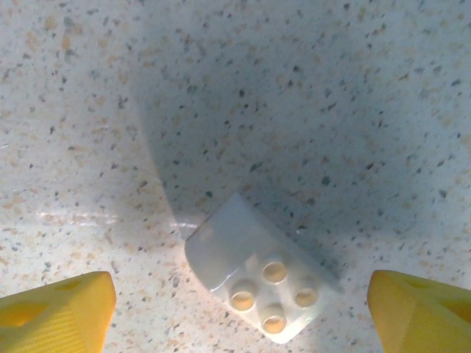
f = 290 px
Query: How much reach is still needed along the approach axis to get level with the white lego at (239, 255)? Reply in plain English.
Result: Around 16 millimetres forward.
